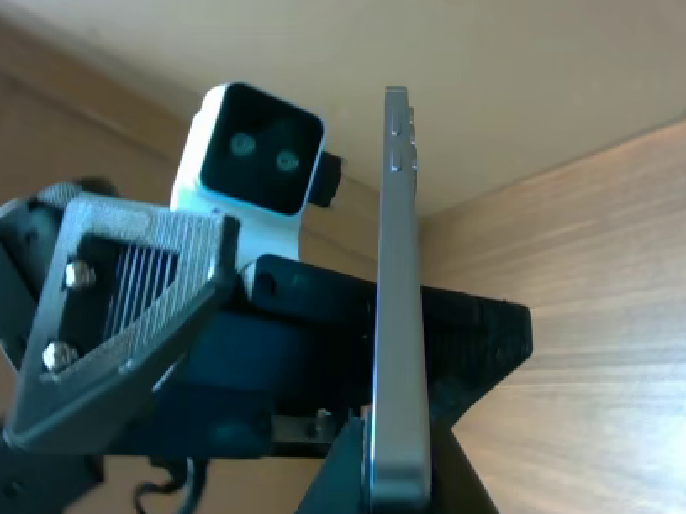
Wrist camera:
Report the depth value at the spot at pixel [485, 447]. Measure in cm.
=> 56.1 cm
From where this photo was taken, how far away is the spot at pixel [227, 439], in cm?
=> 17.2 cm
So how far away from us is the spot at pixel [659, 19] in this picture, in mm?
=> 406 mm
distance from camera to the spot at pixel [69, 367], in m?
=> 0.136 m
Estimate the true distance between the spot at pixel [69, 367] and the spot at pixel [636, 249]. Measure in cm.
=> 48.5 cm
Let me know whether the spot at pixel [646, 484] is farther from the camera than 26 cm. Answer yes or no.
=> yes
